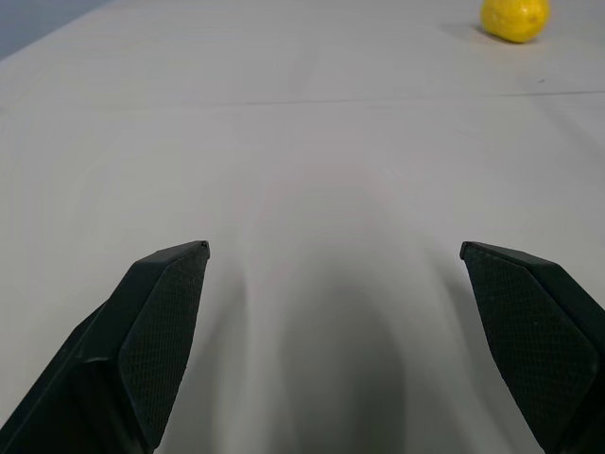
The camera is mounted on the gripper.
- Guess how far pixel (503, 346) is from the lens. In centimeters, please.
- 8.1 centimeters
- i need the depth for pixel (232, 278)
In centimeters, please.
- 13.9 centimeters
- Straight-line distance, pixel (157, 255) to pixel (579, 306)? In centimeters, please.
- 8.3 centimeters
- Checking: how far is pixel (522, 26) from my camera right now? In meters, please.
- 0.327 meters
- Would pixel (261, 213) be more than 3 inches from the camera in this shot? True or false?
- True
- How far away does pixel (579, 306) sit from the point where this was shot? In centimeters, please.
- 6.3 centimeters
